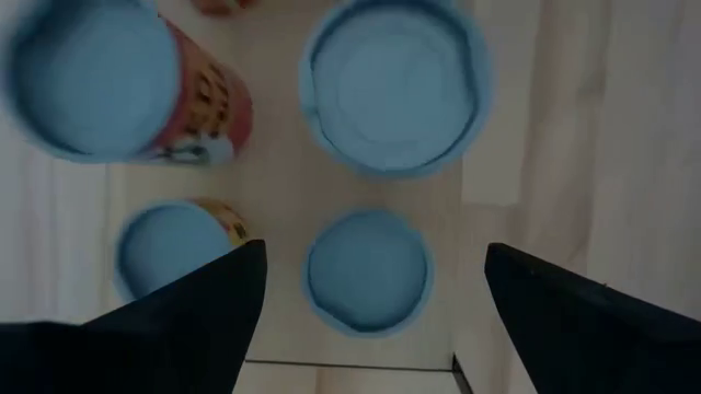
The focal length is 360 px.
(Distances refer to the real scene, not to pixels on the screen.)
> how far the spot at (500, 130) from the spot at (371, 232)
130 mm
> I want to know how far the spot at (371, 232) is from the camera.
174 mm
> So how far is the spot at (35, 104) from the spot at (267, 140)?
103 mm
> In terms of depth, which comes first from the camera: the spot at (529, 259) or the spot at (500, 130)?
the spot at (529, 259)
